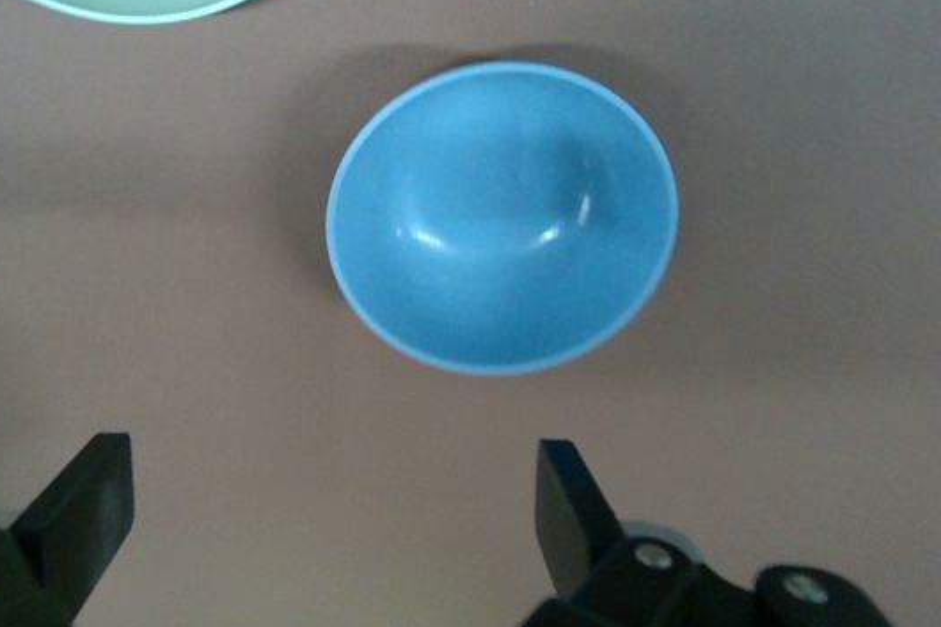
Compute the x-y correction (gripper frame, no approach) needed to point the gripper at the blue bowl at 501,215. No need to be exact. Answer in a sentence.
Before approaching the blue bowl at 501,215, the arm must first move 0.07 metres to the right and 0.05 metres up.

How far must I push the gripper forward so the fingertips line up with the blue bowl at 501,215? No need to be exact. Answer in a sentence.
The fingertips would draw even with the blue bowl at 501,215 after a forward move of 0.16 metres.

